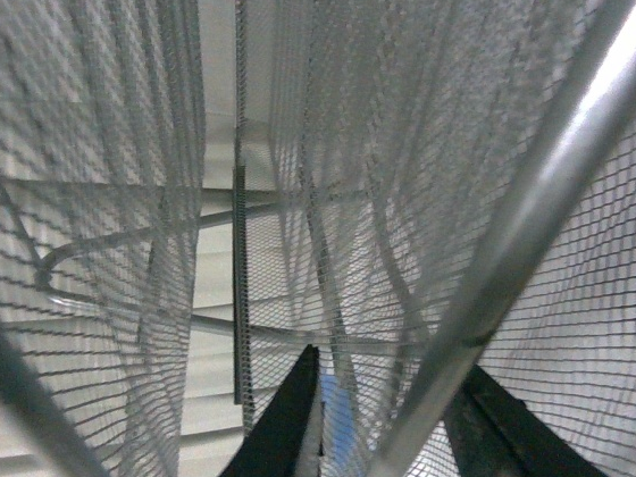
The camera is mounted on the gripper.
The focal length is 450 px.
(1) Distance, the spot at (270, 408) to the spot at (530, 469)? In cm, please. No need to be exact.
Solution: 4 cm
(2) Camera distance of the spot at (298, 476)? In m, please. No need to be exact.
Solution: 0.08 m
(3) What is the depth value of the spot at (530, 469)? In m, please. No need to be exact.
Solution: 0.06 m
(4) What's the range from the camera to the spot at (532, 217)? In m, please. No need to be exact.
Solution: 0.10 m
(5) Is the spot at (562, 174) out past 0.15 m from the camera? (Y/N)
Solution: N
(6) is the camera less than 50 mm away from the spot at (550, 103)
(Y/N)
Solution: N
